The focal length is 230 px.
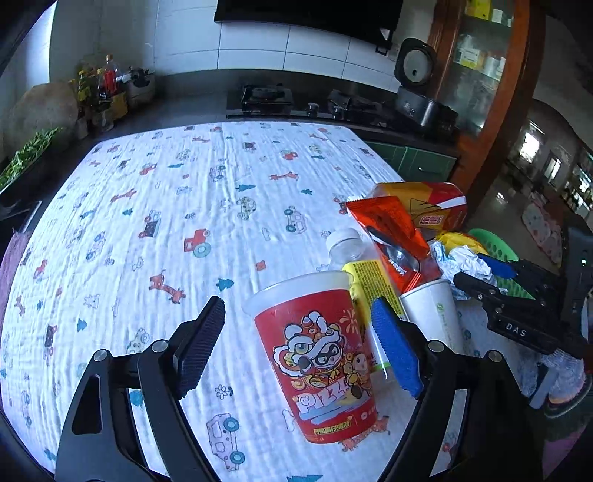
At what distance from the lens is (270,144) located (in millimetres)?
474

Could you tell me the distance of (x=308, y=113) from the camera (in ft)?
2.483

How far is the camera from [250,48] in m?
0.791

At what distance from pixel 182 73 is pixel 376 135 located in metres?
0.938

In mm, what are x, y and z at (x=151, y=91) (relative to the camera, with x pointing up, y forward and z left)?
(640, 677, 637)

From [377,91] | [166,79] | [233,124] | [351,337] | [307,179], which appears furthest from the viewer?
[377,91]

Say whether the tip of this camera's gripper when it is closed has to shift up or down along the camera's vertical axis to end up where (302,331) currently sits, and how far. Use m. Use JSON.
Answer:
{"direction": "down", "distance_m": 0.022}

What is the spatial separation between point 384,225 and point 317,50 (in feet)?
3.762

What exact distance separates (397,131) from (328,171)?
63.8 cm

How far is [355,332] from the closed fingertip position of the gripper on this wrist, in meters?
0.052

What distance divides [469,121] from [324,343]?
53.89 inches

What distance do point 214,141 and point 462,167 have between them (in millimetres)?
1186

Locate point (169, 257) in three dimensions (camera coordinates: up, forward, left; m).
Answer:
(-0.021, 0.238, 0.152)

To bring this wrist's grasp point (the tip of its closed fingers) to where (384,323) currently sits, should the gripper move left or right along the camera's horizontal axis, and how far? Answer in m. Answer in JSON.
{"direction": "right", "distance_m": 0.041}

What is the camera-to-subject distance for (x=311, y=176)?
0.402 meters

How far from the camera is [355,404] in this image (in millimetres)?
115

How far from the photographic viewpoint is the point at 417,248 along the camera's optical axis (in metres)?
0.214

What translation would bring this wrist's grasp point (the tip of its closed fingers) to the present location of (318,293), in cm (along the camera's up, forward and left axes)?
(0.0, 1.4, -1.3)

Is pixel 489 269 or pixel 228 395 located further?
pixel 489 269

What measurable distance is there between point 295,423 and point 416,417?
15.2 centimetres

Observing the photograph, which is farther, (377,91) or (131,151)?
(377,91)

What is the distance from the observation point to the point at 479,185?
37.32 inches

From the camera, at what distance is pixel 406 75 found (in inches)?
33.69

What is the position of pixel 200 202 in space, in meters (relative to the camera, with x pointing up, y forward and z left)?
(0.053, 0.310, 0.143)

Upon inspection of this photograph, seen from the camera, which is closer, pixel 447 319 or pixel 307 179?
pixel 447 319

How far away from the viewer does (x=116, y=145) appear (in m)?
0.424

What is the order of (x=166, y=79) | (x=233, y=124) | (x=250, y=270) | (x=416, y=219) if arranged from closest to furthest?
(x=250, y=270)
(x=416, y=219)
(x=233, y=124)
(x=166, y=79)
